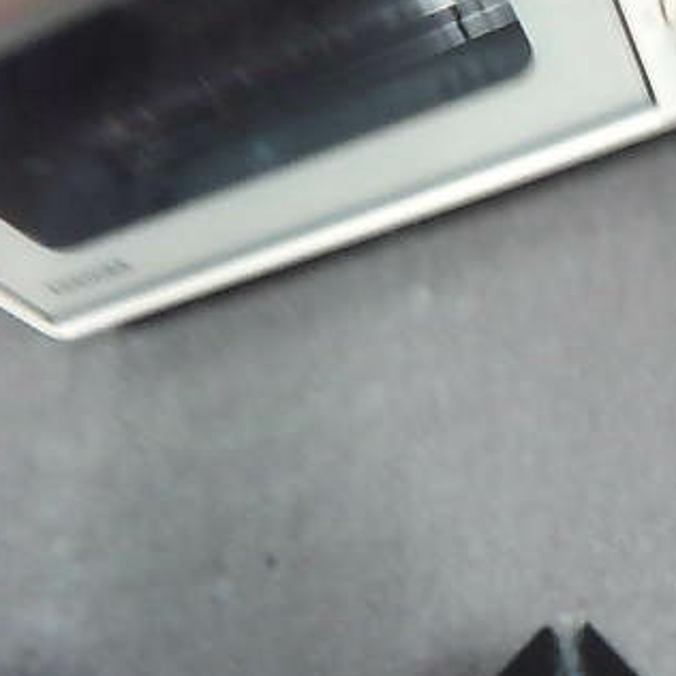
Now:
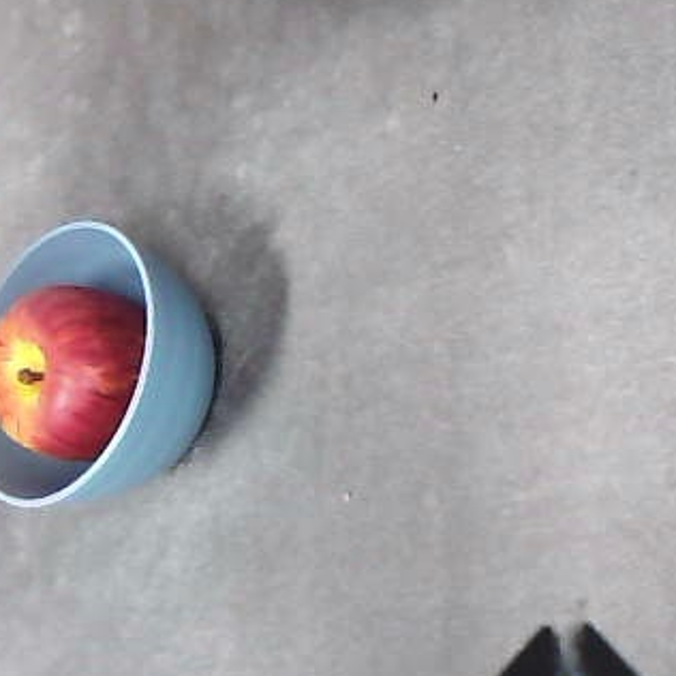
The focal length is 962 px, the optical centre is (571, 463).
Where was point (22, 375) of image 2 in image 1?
out of view
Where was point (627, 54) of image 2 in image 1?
[467, 542]
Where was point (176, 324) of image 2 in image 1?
out of view
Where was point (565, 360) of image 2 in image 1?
out of view
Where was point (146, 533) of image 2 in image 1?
out of view
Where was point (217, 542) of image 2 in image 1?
out of view
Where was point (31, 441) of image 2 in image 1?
out of view
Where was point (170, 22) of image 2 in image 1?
out of view
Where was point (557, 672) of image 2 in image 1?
on the gripper
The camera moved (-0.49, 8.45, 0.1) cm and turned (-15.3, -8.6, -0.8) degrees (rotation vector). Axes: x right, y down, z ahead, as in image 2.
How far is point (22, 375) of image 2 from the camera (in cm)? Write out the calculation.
Same point in image 1: out of view, so can't triangulate
Estimated depth: about 38.9 cm
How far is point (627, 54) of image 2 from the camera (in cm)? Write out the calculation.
Same point in image 1: (467, 542)
Lens distortion: small
Corrected for the turn = (467, 542) rotated by (15.3, 8.6, 0.8) degrees = (613, 282)
Disparity in y = 282 - 54 = 228 px
Pixels from centre = 282 - 463 = -181 px
Depth = (focal length * move down - pixels from centre * move ahead) / disparity = (962 * 8.45 - (-181) * 0.1) / 228 = (8128.9 - (-18.1)) / 228 = 8147 / 228 = 35.7 cm
